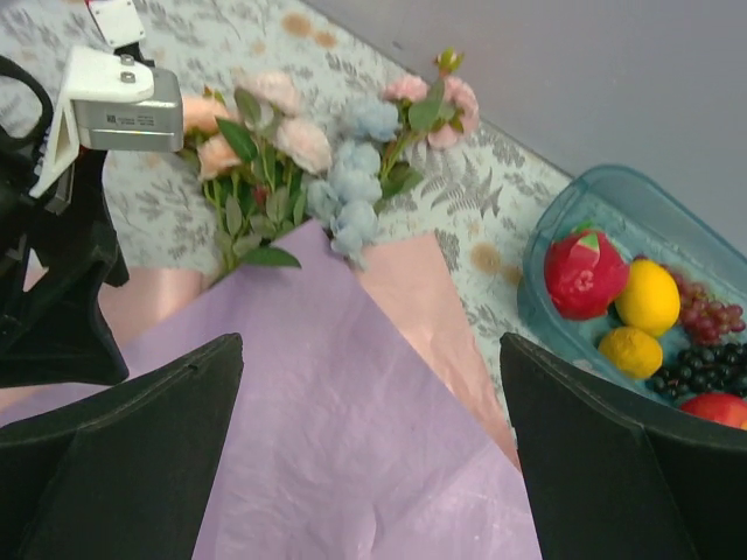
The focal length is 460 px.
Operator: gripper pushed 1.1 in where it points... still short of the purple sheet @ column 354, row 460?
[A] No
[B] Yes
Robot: B
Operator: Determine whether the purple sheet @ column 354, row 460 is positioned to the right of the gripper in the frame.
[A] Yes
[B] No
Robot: B
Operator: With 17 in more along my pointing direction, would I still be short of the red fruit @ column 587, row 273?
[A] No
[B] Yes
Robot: A
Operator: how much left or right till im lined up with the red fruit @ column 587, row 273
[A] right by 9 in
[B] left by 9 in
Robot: A
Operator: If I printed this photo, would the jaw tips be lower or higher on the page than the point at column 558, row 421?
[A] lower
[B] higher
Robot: B
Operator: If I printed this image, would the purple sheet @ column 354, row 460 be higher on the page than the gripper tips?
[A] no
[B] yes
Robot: A
